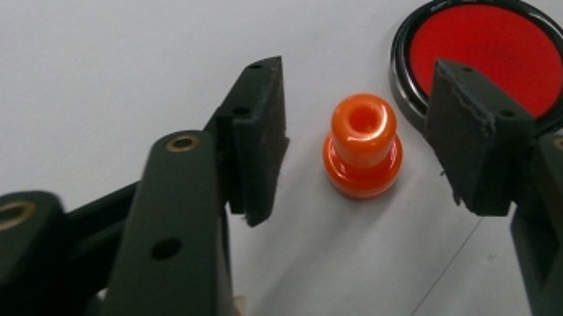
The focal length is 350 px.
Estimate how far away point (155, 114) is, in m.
0.139
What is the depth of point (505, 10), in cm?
13.9
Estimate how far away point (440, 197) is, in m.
0.119
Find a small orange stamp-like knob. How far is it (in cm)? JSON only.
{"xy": [363, 149], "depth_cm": 9.4}
